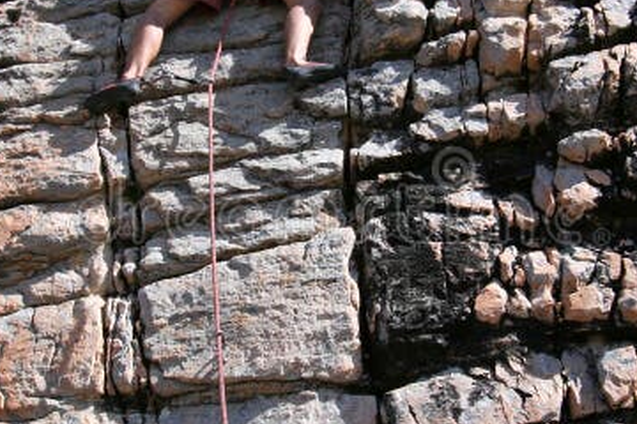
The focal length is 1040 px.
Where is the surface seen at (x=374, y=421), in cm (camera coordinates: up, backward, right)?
(-98, -486, 26)

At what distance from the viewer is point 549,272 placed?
487cm

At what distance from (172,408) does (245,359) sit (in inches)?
17.1

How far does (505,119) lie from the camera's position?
17.2ft

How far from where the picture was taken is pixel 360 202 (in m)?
5.24

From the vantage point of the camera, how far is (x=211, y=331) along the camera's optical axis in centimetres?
508

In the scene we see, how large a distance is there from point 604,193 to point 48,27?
3.34 metres

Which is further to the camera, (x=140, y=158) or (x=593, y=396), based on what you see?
(x=140, y=158)

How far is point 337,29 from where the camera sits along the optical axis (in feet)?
19.7

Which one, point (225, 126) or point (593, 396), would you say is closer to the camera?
point (593, 396)

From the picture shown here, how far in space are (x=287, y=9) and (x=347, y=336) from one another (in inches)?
83.4

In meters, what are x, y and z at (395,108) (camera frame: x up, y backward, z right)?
(0.54, -5.41, 0.40)

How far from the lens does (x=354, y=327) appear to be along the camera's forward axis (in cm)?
498

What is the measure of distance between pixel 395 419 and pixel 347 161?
4.53 ft

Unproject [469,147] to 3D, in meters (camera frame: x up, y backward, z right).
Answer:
(0.33, -5.29, 0.78)

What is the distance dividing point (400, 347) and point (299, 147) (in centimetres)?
125

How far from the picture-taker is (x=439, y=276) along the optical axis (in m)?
4.94

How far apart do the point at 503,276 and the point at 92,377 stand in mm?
2046

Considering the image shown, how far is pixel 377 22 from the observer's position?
5.62 m

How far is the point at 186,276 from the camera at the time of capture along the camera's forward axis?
207 inches
